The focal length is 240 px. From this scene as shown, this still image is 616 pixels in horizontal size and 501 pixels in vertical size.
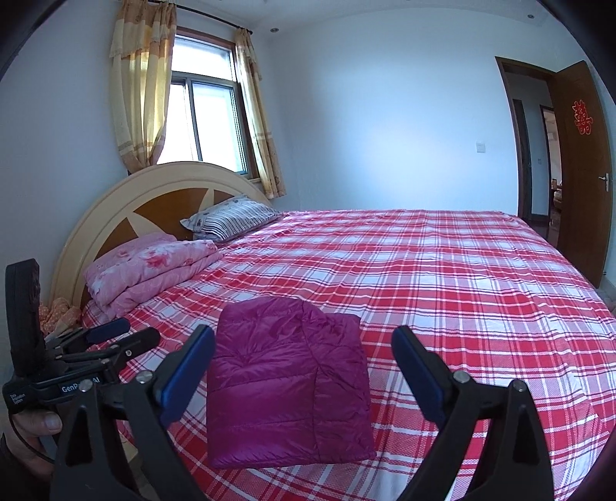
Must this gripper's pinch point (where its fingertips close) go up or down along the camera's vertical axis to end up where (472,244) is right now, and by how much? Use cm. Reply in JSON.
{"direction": "up", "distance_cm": 10.8}

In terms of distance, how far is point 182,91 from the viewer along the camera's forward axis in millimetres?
1369

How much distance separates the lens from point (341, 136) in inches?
82.34

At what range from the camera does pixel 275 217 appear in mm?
1617

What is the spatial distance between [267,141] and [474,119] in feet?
6.288

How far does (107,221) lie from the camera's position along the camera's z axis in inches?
36.69

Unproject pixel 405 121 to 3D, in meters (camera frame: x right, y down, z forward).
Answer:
(0.962, -1.299, 1.724)

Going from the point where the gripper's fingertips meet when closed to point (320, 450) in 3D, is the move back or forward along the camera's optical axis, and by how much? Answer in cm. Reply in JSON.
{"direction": "forward", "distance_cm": 6.6}

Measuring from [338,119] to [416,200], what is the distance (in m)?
1.110

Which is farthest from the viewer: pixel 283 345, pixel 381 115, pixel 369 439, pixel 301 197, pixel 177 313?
pixel 301 197

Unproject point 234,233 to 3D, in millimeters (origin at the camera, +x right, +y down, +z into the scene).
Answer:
(-380, -170, 1317)

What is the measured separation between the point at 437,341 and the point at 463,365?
0.255ft

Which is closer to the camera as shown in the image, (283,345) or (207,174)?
(283,345)

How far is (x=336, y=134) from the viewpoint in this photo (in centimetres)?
210.2

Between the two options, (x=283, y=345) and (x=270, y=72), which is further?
(x=270, y=72)

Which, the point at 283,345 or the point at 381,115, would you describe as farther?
the point at 381,115

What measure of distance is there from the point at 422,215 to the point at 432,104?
1311mm

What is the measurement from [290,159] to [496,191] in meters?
2.156

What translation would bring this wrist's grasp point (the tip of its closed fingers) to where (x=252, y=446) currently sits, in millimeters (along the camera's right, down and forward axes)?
(-54, 169, 72)

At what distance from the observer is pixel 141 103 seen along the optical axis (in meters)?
1.064

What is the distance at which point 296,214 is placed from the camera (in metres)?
1.697

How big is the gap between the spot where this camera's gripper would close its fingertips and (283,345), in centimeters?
23.7

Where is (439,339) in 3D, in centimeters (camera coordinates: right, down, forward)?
(26.5, 14.6, 37.7)

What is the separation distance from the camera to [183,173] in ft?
4.346

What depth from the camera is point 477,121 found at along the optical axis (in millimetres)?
1359

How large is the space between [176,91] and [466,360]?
88.81 inches

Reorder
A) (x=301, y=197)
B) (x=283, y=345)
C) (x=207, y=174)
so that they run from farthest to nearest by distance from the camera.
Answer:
(x=301, y=197), (x=207, y=174), (x=283, y=345)
